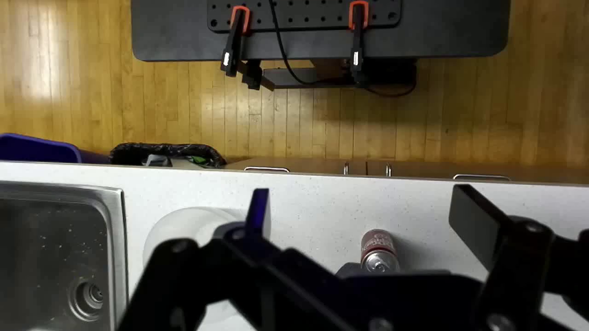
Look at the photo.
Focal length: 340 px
Need depth of the point at [457, 99] from the camera.
A. 1.3 meters
B. 0.2 meters
C. 0.4 meters
D. 0.7 meters
=> A. 1.3 meters
Distance from camera to the point at [569, 111] minus distance to the point at [179, 176]: what is it?
A. 0.6 meters
B. 0.3 meters
C. 0.2 meters
D. 1.2 meters
=> A. 0.6 meters
Please estimate how far the point at [179, 176] lies from the point at [457, 99].
A. 1.2 meters
B. 0.8 meters
C. 0.5 meters
=> A. 1.2 meters
Determine whether the point at [105, 52] is located at a distance greater than 2.3 meters from the camera.
A. No
B. Yes
=> A. No
Which has more distance from the camera: the point at [479, 24] or the point at [54, 152]?
A. the point at [479, 24]
B. the point at [54, 152]
=> B. the point at [54, 152]
depth from camera for the point at [530, 134]
A. 2.8 meters
B. 1.3 meters
=> B. 1.3 meters
